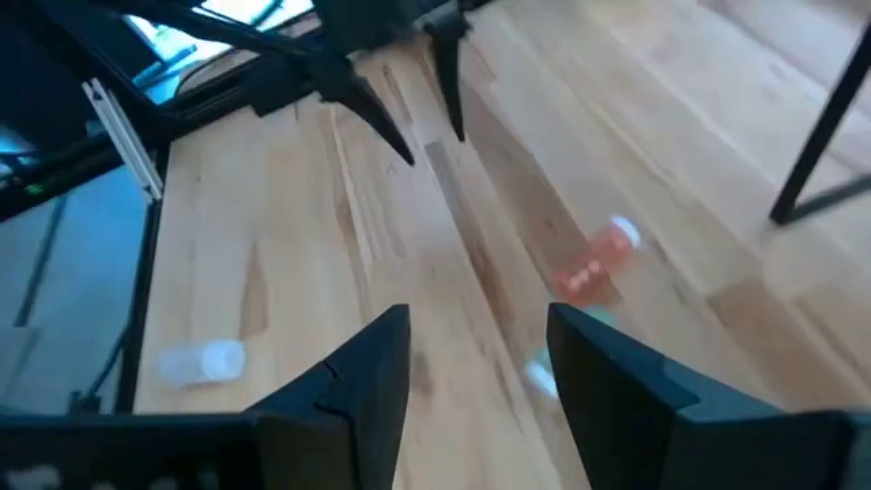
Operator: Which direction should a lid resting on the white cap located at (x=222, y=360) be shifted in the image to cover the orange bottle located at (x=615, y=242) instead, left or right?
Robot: Right
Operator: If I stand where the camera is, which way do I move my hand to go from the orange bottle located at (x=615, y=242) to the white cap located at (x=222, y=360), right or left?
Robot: Left
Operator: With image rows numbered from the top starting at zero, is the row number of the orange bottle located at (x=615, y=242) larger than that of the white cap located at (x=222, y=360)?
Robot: No
